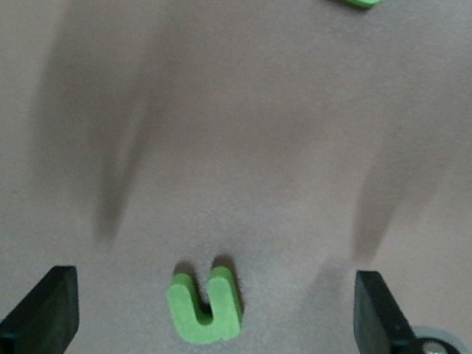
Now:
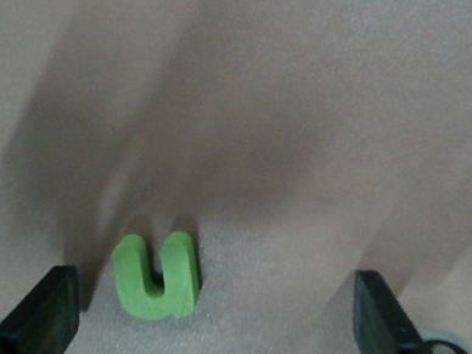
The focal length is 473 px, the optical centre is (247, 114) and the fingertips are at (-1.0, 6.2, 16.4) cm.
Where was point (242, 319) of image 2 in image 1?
[281, 334]
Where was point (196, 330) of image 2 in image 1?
[243, 348]
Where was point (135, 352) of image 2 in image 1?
out of view
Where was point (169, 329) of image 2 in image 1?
[220, 350]
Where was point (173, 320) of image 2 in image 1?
[223, 342]
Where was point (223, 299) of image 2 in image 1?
[263, 320]
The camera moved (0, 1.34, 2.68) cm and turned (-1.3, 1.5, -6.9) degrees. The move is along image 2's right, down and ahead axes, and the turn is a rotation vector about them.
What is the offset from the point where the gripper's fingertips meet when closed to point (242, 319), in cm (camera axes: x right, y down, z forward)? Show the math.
In image 1: (281, 334)
Lens distortion: small
Without the rotation = (281, 334) rotated by (1.3, -1.5, 6.9) degrees = (243, 323)
Disparity in y = 323 − 319 = 4 px, too small to triangulate
Depth by eye ≈ 14.6 cm
Right of the camera = (x − centre x) × depth ÷ focal length = (242 − 247) × 14.6 ÷ 473 = -0.2 cm
Down from the camera = (y − centre y) × depth ÷ focal length = (319 − 114) × 14.6 ÷ 473 = 6.3 cm
Offset = (right, down, depth) − fingertips = (-0.2, 6.3, 14.6) − (-1.0, 6.2, 16.4) = (0.8, 0.1, -1.8) cm
Between the fingers? yes
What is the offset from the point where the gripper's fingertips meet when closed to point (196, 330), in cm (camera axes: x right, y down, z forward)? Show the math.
In image 1: (243, 348)
Lens distortion: small
Without the rotation = (243, 348) rotated by (1.3, -1.5, 6.9) degrees = (204, 332)
Disparity in x = 204 − 196 = 8 px, too small to triangulate
Depth by eye ≈ 14.8 cm
Right of the camera = (x − centre x) × depth ÷ focal length = (196 − 247) × 14.8 ÷ 473 = -1.6 cm
Down from the camera = (y − centre y) × depth ÷ focal length = (330 − 114) × 14.8 ÷ 473 = 6.8 cm
Offset = (right, down, depth) − fingertips = (-1.6, 6.8, 14.8) − (-1.0, 6.2, 16.4) = (-0.6, 0.6, -1.6) cm
Between the fingers? yes
